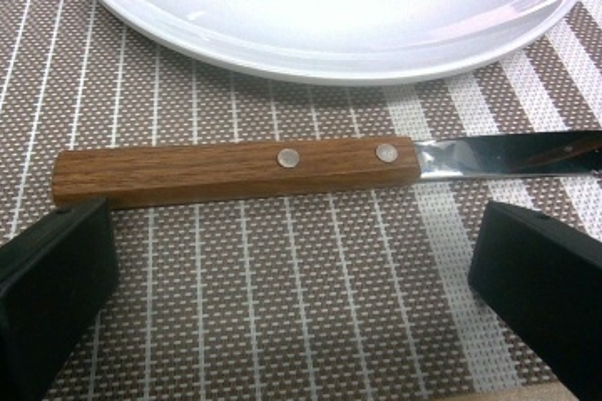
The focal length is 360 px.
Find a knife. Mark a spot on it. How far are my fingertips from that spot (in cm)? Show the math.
Where the fingertips would meet: at (290, 224), depth ≈ 11.4 cm
Knife: at (147, 176), depth ≈ 9.2 cm
Forward = object depth - fingertip depth = 9.2 - 11.4 = -2.2 cm
Right of the fingertips ≈ -3.8 cm
Down from the fingertips ≈ -1.4 cm
Total distance = √(forward² + right² + down²) = √((-2.2)² + (-3.8)² + (-1.4)²) = 4.6 cm
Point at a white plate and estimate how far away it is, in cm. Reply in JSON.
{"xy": [326, 42], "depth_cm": 12.5}
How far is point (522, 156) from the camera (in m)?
0.107
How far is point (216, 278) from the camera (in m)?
0.094
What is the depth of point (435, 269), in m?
0.096
